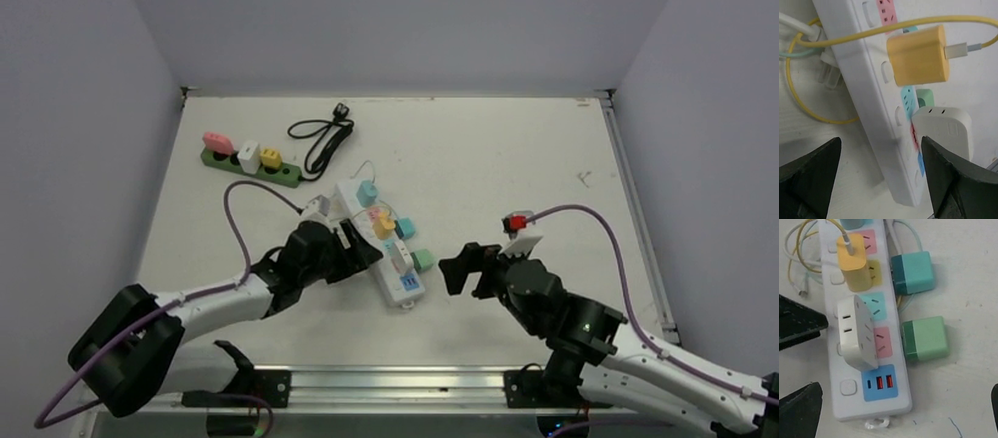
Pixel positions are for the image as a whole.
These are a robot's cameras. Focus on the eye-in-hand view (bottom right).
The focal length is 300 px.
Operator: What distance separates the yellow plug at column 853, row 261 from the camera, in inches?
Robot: 12
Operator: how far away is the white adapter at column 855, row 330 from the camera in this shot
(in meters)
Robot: 0.25
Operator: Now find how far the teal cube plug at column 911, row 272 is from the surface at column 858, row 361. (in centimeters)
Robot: 13
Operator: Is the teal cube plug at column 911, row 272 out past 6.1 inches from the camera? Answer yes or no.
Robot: yes
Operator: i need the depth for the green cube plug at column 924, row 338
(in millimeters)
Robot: 300
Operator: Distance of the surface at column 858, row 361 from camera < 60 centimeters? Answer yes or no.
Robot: yes
